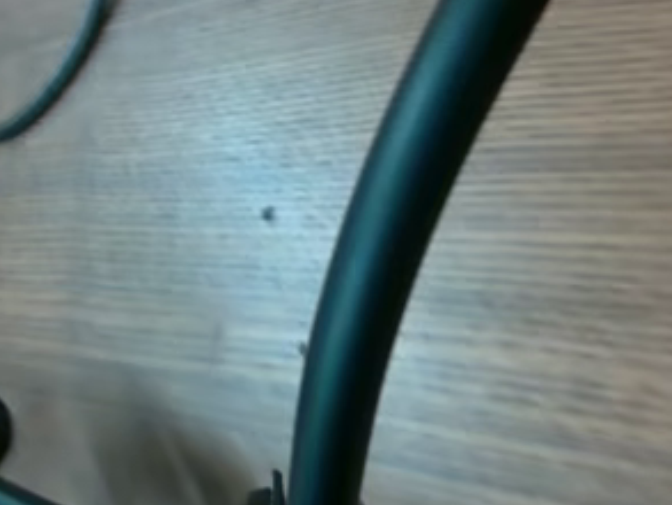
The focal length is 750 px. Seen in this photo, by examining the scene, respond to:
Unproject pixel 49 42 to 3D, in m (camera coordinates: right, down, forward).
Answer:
(-0.099, -0.072, 0.253)

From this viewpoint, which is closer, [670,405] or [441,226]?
[670,405]

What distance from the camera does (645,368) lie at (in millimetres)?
144

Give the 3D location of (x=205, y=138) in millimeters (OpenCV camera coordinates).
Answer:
(-37, -32, 210)

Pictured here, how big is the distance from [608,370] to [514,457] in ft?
0.09

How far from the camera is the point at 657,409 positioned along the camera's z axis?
14.2 centimetres

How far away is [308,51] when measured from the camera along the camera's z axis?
196mm

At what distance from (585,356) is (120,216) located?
0.14m

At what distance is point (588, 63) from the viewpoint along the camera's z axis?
158 millimetres

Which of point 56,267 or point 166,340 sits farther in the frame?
point 56,267

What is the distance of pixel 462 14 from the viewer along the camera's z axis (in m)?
0.04

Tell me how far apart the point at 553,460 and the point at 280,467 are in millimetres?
67

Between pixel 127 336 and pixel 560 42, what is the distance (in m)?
0.14

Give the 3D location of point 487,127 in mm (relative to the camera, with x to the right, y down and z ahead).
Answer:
(34, -28, 167)

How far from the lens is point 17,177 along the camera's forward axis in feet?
0.83

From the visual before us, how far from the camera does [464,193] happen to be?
168 millimetres

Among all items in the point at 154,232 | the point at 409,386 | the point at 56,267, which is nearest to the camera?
the point at 409,386

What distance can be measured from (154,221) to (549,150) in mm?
114

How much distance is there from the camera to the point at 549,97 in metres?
0.16

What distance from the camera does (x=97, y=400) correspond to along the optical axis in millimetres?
218

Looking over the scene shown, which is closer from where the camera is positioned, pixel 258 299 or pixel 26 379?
pixel 258 299

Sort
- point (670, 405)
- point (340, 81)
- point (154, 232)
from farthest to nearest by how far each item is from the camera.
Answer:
point (154, 232) → point (340, 81) → point (670, 405)
